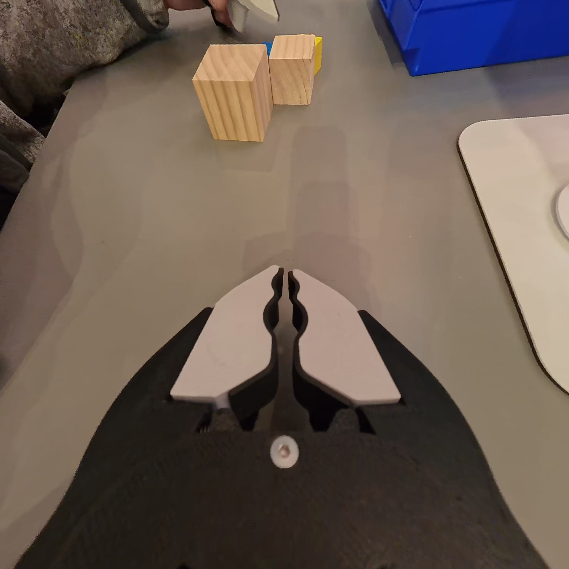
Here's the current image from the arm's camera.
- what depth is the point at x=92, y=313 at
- Around 18 cm.
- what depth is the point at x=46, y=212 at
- Around 22 cm.
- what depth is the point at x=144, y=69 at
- Around 29 cm.
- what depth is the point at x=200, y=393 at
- Around 7 cm.
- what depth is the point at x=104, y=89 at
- Around 29 cm.
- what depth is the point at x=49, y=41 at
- Around 26 cm.
